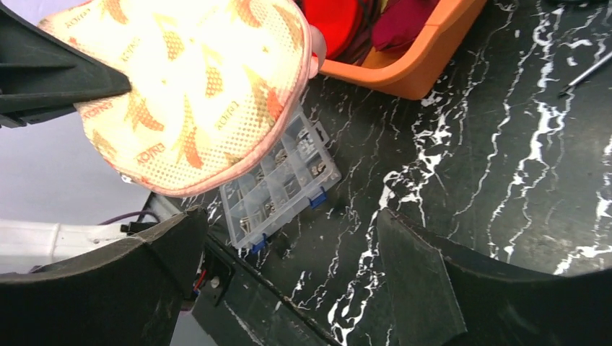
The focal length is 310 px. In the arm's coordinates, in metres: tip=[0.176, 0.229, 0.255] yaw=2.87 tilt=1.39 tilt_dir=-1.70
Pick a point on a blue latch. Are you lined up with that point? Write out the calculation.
Blue latch: pixel (315, 202)
Going straight down, the gripper lands at: (448, 274)
Offset right in the image: about -0.141 m
Offset up in the image: about 0.107 m
Image right, in the arm's axes = (cos(yaw), sin(yaw)) = (cos(2.87), sin(2.87)) = (-0.963, 0.268)
Image up, in the arm's axes = (-sin(yaw), cos(yaw)) = (-0.268, -0.963)
Move = offset right * image right + offset up * image up = -0.141 * (-0.963, 0.268) + 0.107 * (-0.268, -0.963) = (0.107, -0.141) m
Target = tip + move = (0.176, 0.229) + (0.107, -0.141) = (0.283, 0.088) m
Length of the move = sqrt(0.107^2 + (-0.141)^2) = 0.177 m
Lined up (within 0.02 m)? 0.177 >= 0.02, so no
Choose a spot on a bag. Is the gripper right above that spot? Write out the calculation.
Bag: pixel (217, 63)
Going straight down, the gripper lands at: (448, 274)
Offset right in the image: about -0.046 m
Offset up in the image: about 0.112 m
Image right, in the arm's axes = (cos(yaw), sin(yaw)) = (cos(2.87), sin(2.87)) = (-0.963, 0.268)
Image up, in the arm's axes = (-sin(yaw), cos(yaw)) = (-0.268, -0.963)
Move = offset right * image right + offset up * image up = -0.046 * (-0.963, 0.268) + 0.112 * (-0.268, -0.963) = (0.014, -0.120) m
Target = tip + move = (0.176, 0.229) + (0.014, -0.120) = (0.190, 0.109) m
Length of the move = sqrt(0.014^2 + (-0.120)^2) = 0.121 m
Lined up (within 0.02 m)? 0.121 >= 0.02, so no
